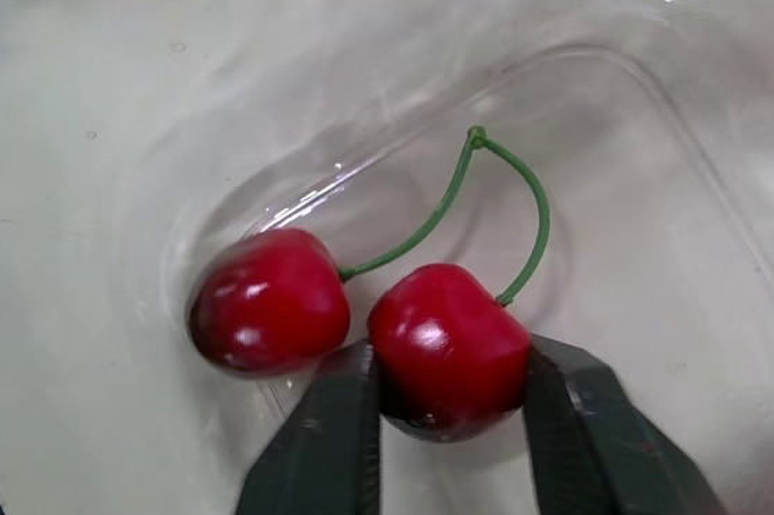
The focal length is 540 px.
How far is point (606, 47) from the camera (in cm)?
10.6
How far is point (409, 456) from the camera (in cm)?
11.3
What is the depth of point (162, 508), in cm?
12.5
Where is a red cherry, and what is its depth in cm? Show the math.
Location: (268, 307)
Opposite edges: (189, 331), (340, 280)
Size in pixels = √((340 − 189)² + (331 − 280)²) = 159 px
True size ≈ 2.9 cm
Depth = focal length × true size / size in pixels = 540 × 2.9 / 159 = 9.8 cm
